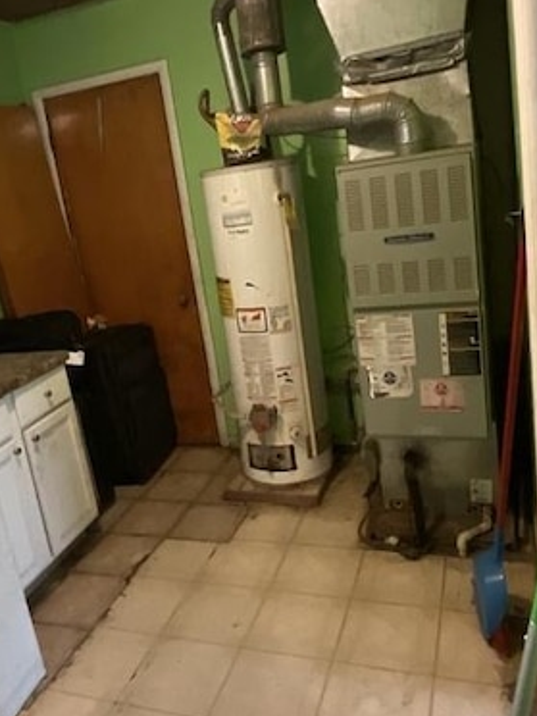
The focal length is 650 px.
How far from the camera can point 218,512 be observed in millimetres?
2999

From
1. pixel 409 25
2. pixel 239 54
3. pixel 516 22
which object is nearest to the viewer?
pixel 516 22

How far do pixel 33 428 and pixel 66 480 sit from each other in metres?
0.31

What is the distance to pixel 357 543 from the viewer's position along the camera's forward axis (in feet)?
8.67

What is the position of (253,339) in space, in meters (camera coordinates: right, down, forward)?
(-0.08, -0.09, 2.90)

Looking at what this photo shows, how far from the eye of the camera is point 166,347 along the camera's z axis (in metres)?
3.62

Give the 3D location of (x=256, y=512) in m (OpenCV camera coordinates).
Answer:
(-0.07, 0.68, 2.96)

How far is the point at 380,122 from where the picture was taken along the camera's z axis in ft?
7.99

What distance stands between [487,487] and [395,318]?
732 mm

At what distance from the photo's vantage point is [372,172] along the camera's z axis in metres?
2.30

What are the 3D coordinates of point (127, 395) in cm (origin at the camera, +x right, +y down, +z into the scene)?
(-72, 18, 326)

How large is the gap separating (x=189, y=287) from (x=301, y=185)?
0.86 m

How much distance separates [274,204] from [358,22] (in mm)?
750

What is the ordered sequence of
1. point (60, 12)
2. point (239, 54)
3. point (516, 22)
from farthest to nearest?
point (60, 12) > point (239, 54) > point (516, 22)

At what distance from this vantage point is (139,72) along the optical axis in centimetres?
316

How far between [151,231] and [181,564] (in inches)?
67.7

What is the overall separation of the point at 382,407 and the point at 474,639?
820 millimetres

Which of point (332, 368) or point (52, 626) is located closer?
point (52, 626)

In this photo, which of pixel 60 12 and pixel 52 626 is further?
pixel 60 12

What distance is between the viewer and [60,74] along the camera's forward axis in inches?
130

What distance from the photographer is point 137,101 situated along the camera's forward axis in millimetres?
3216

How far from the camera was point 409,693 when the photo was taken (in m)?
1.95

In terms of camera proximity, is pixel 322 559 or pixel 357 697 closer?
pixel 357 697
